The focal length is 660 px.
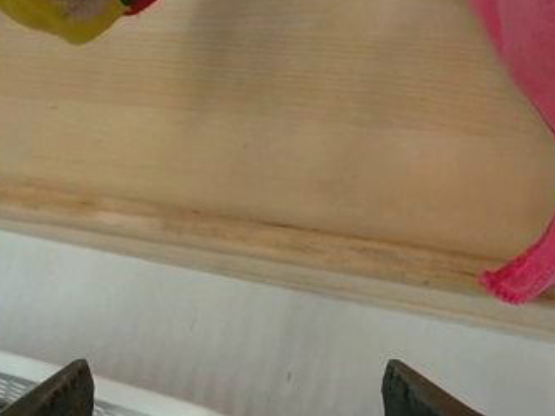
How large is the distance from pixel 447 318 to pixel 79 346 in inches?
8.19

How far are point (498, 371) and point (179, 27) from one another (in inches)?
11.88

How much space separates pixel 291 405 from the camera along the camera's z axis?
31.4 cm

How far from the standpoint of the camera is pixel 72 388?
0.404 ft

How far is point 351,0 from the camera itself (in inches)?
16.21

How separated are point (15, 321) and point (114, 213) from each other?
0.12 meters

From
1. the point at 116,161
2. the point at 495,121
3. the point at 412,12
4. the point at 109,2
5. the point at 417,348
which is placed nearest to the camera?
the point at 109,2

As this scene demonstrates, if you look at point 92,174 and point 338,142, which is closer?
point 338,142

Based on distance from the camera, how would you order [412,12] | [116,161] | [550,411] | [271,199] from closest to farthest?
[550,411] → [271,199] → [412,12] → [116,161]

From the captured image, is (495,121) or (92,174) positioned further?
(92,174)

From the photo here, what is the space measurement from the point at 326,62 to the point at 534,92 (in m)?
0.13

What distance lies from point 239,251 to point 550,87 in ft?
0.49

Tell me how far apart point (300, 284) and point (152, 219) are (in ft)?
0.27

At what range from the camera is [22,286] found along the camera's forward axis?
15.97 inches

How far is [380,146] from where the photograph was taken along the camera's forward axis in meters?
0.36

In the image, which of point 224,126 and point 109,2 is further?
point 224,126

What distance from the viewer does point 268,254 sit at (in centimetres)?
30.2

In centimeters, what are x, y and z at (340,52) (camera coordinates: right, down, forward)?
(3.6, -9.0, 39.7)

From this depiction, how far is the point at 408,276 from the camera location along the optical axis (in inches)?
10.75

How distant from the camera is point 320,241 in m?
0.29

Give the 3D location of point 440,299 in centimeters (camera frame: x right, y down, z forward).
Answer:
(7.0, 4.0, 28.2)

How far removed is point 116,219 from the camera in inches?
13.30

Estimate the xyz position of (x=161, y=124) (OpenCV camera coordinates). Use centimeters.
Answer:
(-7.4, -5.2, 42.0)
